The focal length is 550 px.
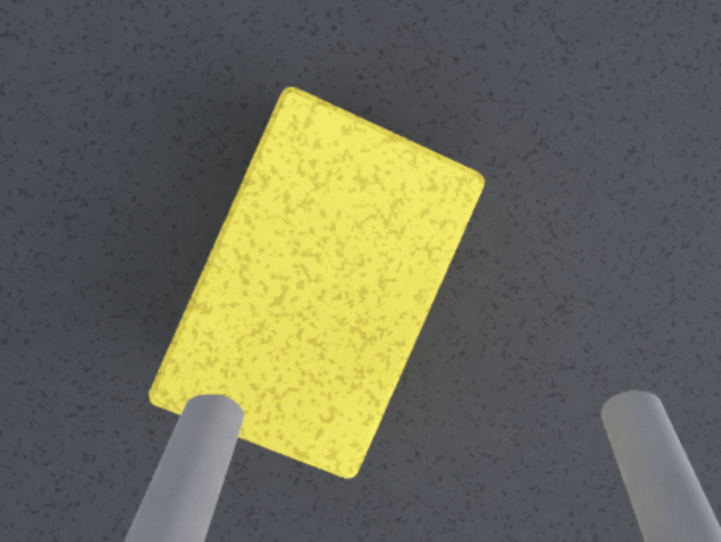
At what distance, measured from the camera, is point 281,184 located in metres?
0.154

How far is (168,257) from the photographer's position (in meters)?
0.196

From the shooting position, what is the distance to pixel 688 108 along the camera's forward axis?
0.192m

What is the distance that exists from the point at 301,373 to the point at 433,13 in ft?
0.427

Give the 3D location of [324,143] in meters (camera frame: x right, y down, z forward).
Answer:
(-0.010, -0.036, 0.153)

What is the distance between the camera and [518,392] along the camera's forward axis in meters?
0.201

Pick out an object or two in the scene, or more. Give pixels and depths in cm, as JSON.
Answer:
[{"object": "sponge", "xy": [319, 282], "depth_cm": 15.7}]

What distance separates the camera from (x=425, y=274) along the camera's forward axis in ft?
0.515

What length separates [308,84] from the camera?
0.626 ft

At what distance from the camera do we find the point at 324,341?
158mm

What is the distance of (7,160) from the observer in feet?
0.632

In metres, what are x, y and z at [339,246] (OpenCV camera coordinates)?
(-0.006, -0.007, 0.156)
